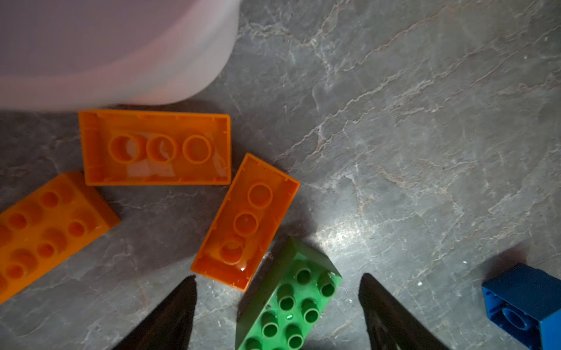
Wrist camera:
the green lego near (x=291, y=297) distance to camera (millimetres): 104
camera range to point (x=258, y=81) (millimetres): 107
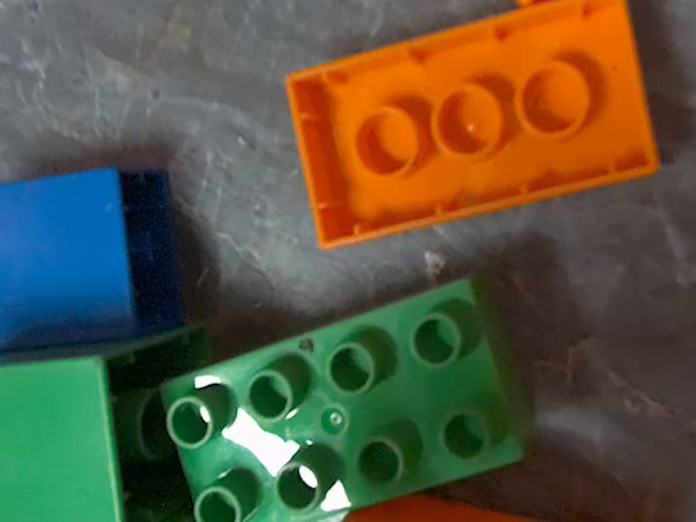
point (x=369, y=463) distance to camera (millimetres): 124
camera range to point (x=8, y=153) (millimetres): 172
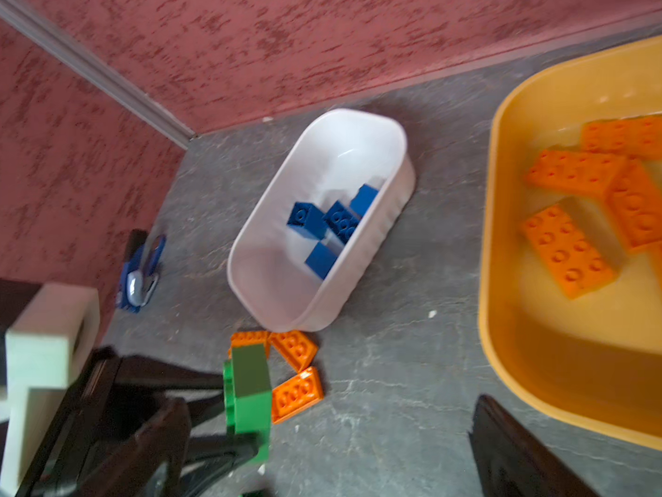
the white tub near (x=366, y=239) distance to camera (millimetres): 321
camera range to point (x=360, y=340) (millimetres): 336
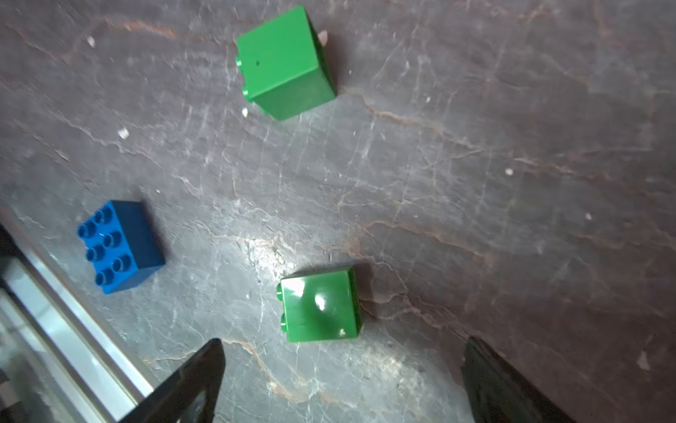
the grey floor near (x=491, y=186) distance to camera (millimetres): 127
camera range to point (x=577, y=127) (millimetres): 119
